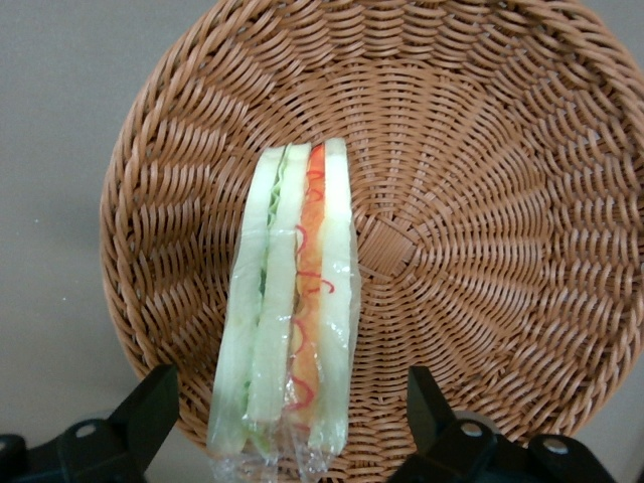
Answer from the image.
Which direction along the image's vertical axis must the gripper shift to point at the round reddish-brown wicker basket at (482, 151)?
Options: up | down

up

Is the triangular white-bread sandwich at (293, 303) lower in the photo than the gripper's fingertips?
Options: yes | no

no

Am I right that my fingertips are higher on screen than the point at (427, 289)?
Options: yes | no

no

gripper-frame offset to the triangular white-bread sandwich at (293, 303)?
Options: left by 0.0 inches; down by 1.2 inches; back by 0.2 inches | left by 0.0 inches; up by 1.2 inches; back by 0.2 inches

left by 0.0 inches; up by 1.2 inches; back by 0.2 inches

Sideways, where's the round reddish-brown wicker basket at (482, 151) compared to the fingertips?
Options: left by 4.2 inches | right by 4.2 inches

right by 4.2 inches

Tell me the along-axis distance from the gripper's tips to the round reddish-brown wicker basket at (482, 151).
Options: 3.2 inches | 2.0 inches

3.2 inches

